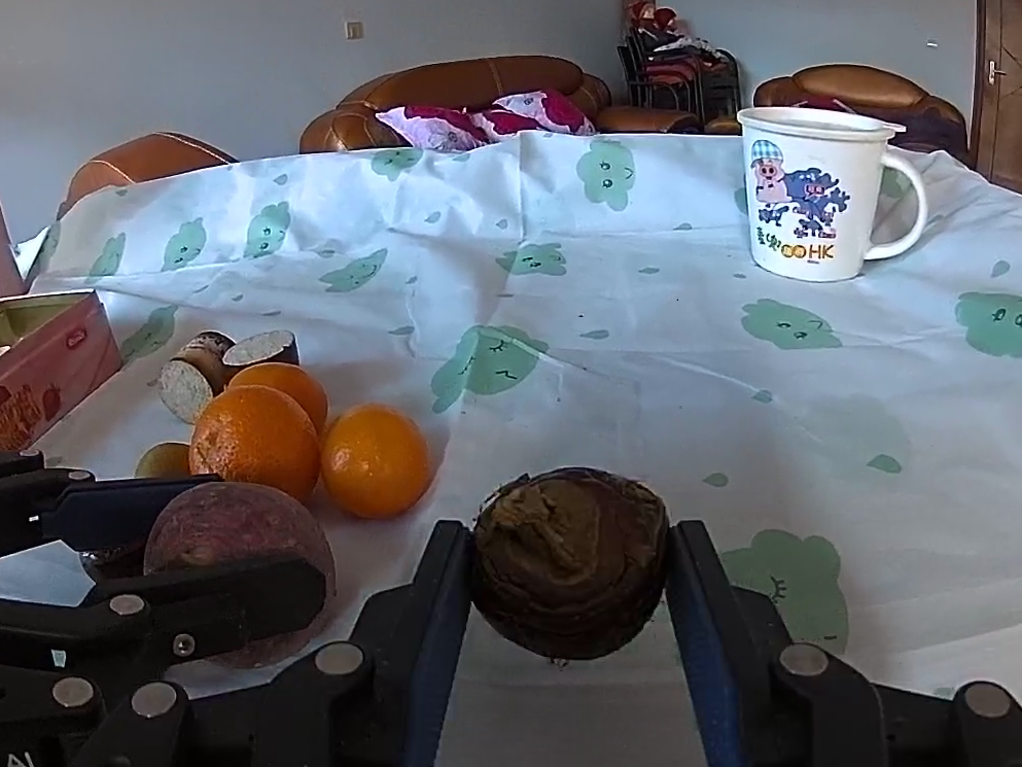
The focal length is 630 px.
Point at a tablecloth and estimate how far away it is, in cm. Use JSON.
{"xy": [970, 491], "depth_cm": 18.4}
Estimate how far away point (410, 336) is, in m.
0.318
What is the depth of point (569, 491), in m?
0.113
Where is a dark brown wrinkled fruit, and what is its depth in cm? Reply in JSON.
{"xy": [570, 563], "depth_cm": 10.4}
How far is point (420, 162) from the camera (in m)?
0.484
